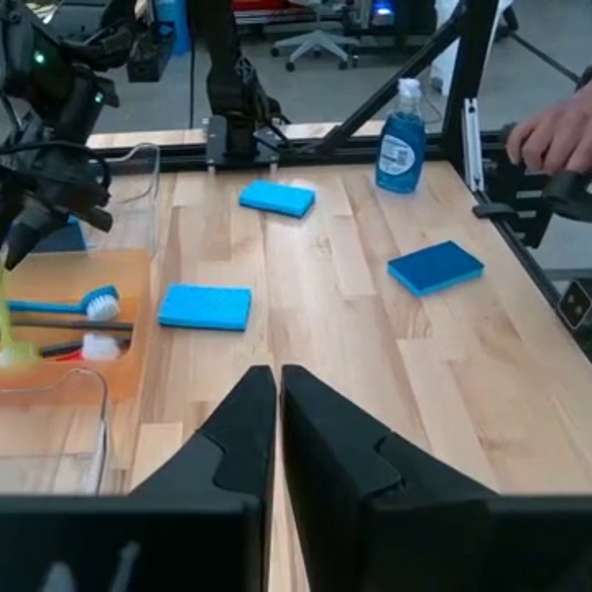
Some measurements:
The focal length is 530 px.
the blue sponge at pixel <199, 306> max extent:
10.4 cm.
